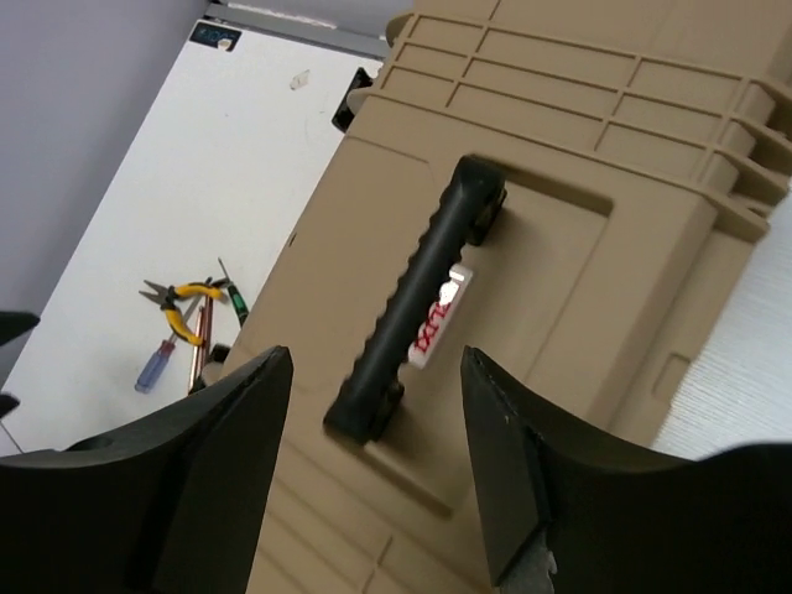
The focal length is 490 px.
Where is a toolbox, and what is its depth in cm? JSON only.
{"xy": [606, 136], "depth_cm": 22.8}
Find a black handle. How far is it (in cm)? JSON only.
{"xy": [361, 411], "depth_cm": 20.6}
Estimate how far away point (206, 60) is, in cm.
72.7
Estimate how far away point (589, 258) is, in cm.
22.2
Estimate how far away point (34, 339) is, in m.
0.75
